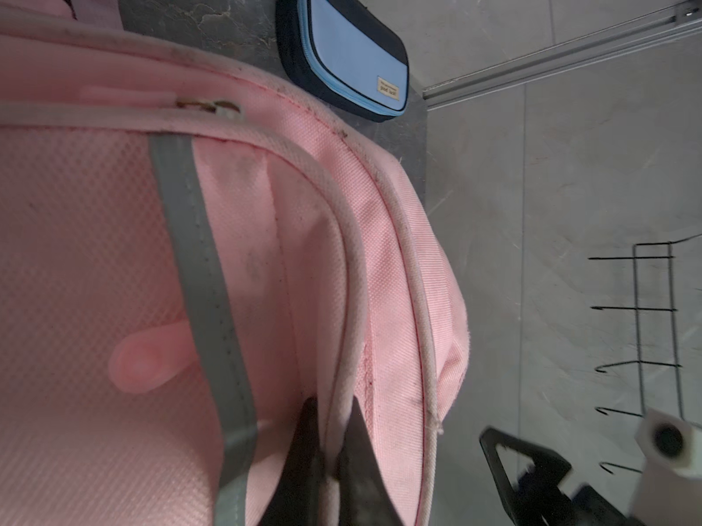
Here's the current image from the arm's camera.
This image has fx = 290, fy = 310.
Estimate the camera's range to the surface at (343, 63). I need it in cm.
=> That's 34.1cm.
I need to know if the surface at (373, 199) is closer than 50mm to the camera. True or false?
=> False.
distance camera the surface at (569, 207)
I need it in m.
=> About 0.569m from the camera.
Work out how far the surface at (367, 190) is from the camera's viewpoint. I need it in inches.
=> About 4.3in from the camera.
